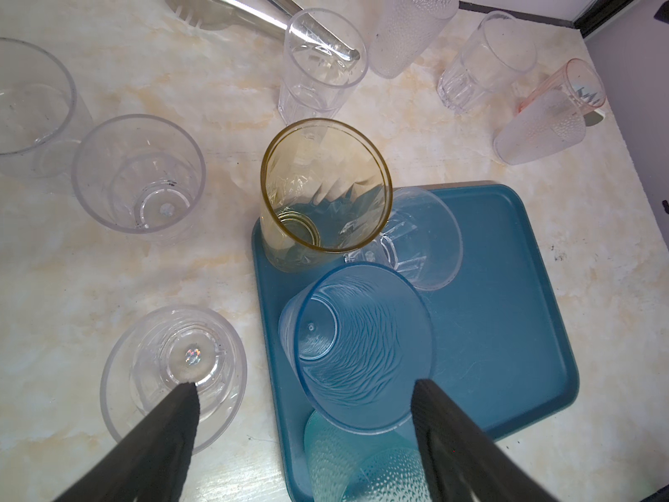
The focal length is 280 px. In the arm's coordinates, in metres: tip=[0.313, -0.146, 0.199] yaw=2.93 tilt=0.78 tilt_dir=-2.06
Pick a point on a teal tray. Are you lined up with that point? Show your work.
Teal tray: at (505, 303)
Where the gripper would land if it went straight down: (252, 353)
Error right in the image ≈ 0.312 m
Error up in the image ≈ 0.047 m
Image right, in the arm's axes = (cos(yaw), sin(yaw)) = (cos(2.93), sin(2.93)) = (-0.978, 0.210)
Image up, in the arm's axes = (-sin(yaw), cos(yaw)) = (-0.210, -0.978)
Move = error right · image right + error up · image up = 0.312 · (-0.978, 0.210) + 0.047 · (-0.210, -0.978) = (-0.315, 0.020) m
New position = tip + move = (0.313, -0.146) + (-0.315, 0.020) = (-0.002, -0.126) m
Distance to move = √((-0.315)² + 0.020²) = 0.316 m
Lined up (within 0.02 m)? 0.316 ≥ 0.02, so no
